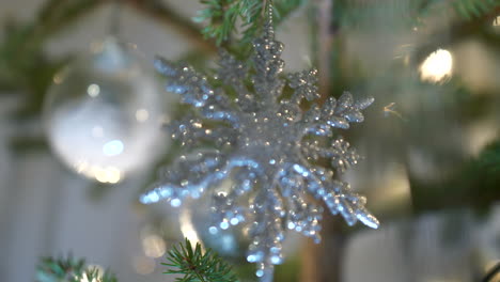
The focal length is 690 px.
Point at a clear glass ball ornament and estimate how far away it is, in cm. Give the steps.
Pixel: (106, 113)
Endpoints: (102, 182), (111, 37)
Span in the image = √((111 - 102)² + (182 - 37)²) = 145 px
Actual span ≈ 8.2 cm
Depth = focal length · actual span / span in the image = 690 · 8.2 / 145 = 39.0 cm
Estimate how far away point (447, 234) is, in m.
0.307
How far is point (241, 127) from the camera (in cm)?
24.0
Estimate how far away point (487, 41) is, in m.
0.324
